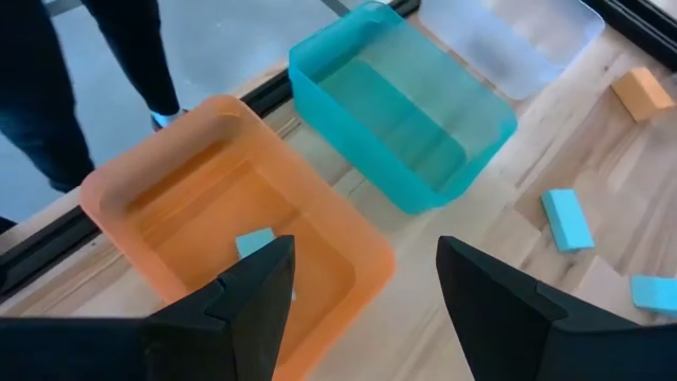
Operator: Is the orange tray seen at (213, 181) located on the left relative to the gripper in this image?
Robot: yes
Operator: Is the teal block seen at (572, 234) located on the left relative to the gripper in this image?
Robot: no
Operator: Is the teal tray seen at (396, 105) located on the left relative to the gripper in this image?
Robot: no
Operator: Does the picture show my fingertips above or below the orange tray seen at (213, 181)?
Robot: below
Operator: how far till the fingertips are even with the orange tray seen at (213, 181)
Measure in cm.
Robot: 18.8
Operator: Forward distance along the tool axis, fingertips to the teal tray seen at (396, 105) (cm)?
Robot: 28.4
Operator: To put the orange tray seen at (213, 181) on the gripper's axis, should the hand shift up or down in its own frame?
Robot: down
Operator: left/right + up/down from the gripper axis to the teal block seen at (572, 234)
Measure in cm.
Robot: right: 21.5, then down: 9.5
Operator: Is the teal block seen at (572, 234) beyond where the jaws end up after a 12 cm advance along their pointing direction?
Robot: yes
